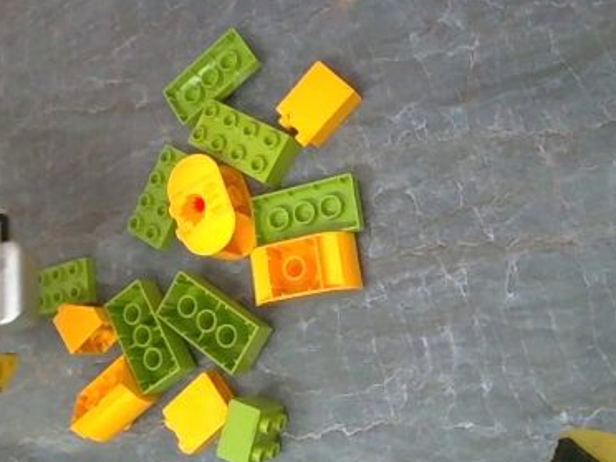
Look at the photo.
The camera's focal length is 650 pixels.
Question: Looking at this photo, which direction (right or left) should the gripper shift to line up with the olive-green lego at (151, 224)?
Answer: Left

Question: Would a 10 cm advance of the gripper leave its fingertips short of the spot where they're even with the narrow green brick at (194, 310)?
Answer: Yes

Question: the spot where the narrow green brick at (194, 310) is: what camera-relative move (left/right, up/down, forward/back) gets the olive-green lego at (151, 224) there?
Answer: 3.0 cm right / 5.2 cm down / 3.2 cm back

